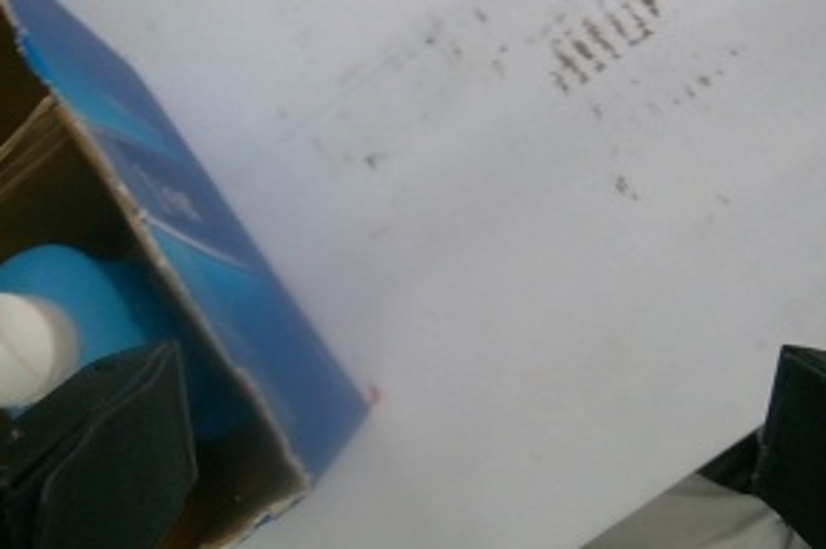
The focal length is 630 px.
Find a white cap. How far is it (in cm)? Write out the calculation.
Location: (1, 334)
Endpoints: (2, 294), (2, 406)
Size in pixels = 406 - 294 = 112 px
Real size: about 3.2 cm
Distance from the camera = focal length * real size / size in pixels = 630 * 3.2 / 112 = 18.0 cm
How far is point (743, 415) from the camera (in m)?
0.363
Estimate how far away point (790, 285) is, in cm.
35.8
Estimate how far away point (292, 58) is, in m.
0.358
